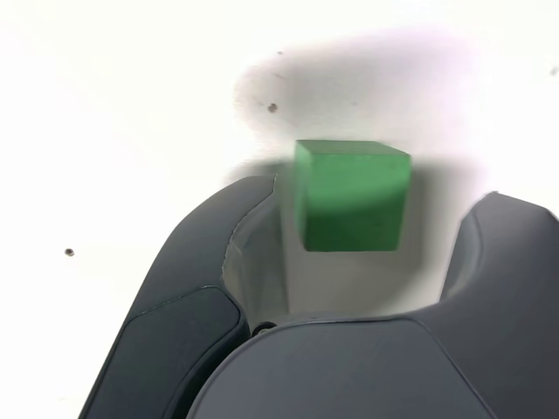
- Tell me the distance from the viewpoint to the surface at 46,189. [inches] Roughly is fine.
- Approximately 6 in.
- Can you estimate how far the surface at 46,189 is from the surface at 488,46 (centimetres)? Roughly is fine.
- Roughly 21 cm.
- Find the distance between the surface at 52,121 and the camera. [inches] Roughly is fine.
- 6 in.
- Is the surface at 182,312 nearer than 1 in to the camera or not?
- No
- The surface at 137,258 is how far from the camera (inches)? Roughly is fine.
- Estimated at 7 in.
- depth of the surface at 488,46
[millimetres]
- 147 mm or so.
